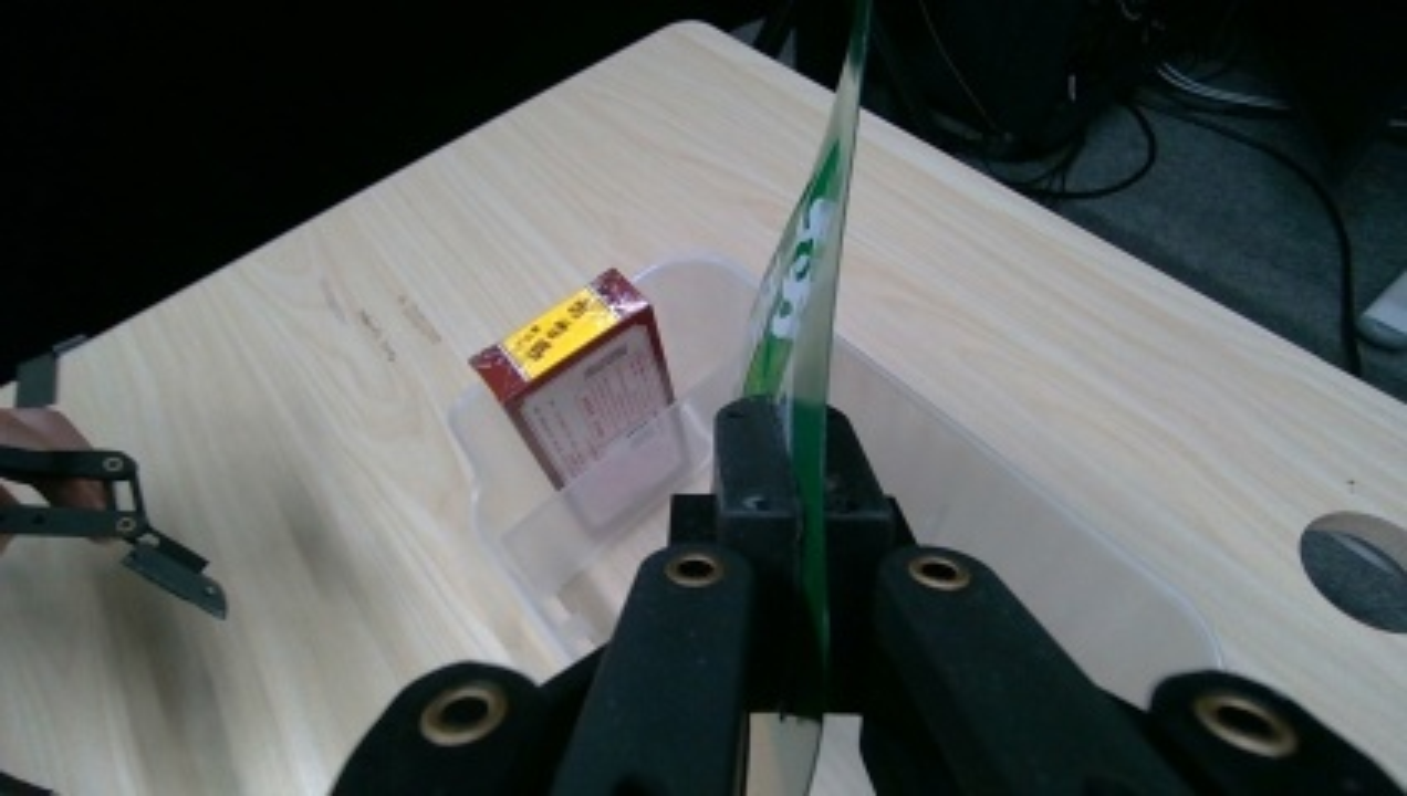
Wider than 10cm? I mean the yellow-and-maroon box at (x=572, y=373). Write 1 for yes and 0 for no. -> 0
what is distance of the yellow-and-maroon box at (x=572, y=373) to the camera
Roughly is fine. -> 24cm
